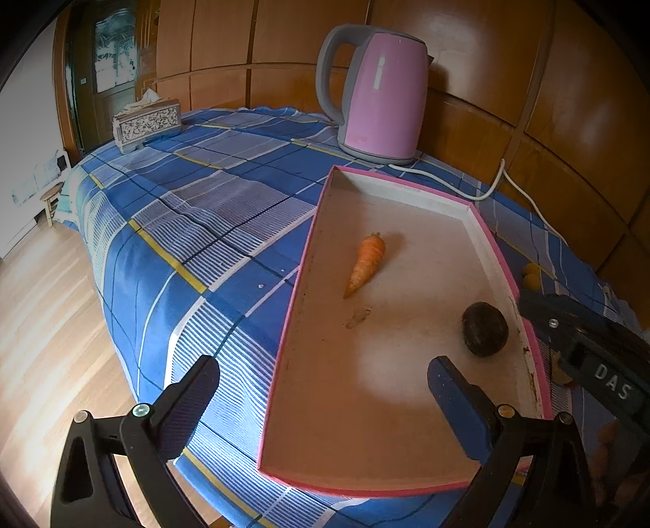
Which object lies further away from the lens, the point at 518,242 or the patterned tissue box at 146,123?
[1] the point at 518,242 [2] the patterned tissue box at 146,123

[2]

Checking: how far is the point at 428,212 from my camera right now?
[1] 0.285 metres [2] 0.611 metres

[1]

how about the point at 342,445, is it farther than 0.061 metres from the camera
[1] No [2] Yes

[2]

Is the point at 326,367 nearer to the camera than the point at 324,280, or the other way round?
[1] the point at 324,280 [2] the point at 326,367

[2]

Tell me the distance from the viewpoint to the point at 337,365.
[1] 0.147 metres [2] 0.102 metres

[1]

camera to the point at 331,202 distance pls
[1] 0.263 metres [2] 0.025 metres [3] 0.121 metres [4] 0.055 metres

[1]

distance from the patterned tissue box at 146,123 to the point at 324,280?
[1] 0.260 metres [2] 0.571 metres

[2]

